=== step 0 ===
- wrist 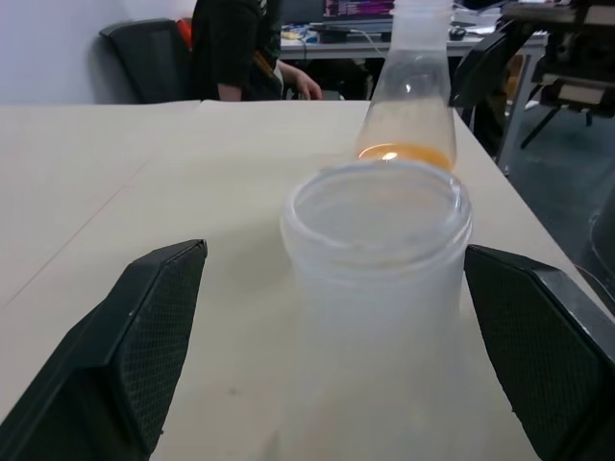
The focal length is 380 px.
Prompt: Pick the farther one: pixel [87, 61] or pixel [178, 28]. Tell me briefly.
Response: Probably pixel [178, 28].

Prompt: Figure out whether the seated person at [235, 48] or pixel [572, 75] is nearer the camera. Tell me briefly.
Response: Pixel [572, 75] is the nearer one.

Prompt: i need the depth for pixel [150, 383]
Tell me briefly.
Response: Approximately 66 mm.

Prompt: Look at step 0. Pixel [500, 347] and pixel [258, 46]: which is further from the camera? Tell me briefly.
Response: Probably pixel [258, 46].

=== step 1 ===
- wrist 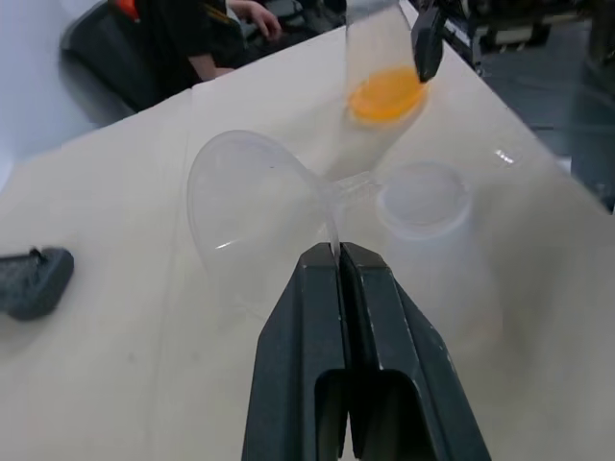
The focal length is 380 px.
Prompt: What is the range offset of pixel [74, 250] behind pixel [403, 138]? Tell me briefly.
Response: 81 mm, approximately.

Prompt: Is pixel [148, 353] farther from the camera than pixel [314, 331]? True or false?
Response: true

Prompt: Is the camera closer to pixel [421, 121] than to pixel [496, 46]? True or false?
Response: false

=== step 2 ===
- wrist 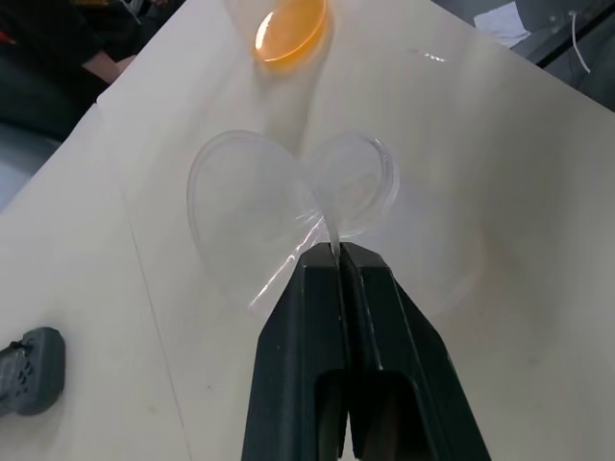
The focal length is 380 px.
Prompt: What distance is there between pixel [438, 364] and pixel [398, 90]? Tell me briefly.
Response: Close to 310 mm.

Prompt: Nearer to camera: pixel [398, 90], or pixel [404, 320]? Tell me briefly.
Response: Pixel [404, 320], I think.

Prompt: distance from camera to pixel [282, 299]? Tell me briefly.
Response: Roughly 72 mm from the viewpoint.

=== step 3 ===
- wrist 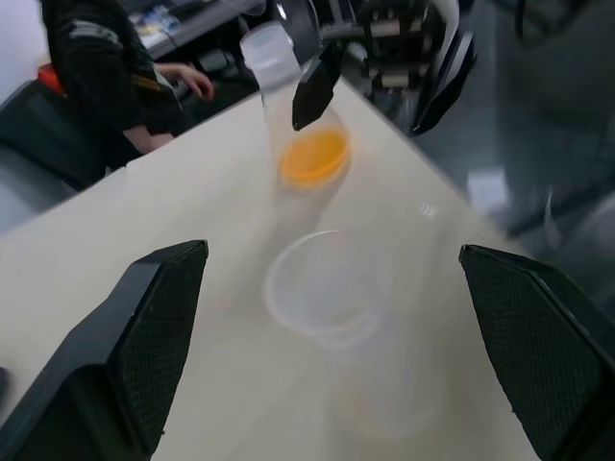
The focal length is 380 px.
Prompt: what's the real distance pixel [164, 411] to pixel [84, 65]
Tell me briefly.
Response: approx 1082 mm

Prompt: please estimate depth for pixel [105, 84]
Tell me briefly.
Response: 939 mm.

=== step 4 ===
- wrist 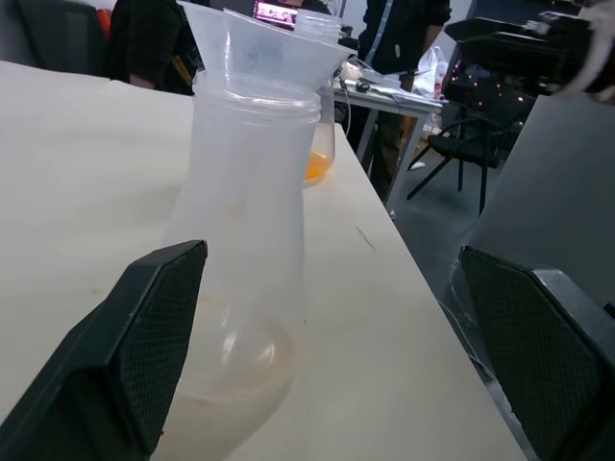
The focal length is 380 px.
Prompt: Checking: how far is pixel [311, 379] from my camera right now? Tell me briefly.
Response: Estimated at 180 mm.

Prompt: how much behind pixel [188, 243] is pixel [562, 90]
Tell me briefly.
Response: It's 167 mm farther away.

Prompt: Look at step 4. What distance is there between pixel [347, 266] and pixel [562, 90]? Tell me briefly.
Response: Estimated: 194 mm.

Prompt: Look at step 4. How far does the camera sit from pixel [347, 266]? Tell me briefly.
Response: About 280 mm.

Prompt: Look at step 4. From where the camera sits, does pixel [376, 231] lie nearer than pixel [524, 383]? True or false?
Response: false

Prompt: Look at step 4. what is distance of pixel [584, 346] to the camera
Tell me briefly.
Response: Roughly 60 mm from the viewpoint.

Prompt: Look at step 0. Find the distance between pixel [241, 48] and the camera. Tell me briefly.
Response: Maybe 901 mm.

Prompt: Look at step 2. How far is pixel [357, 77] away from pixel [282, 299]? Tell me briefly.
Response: They're about 334 mm apart.

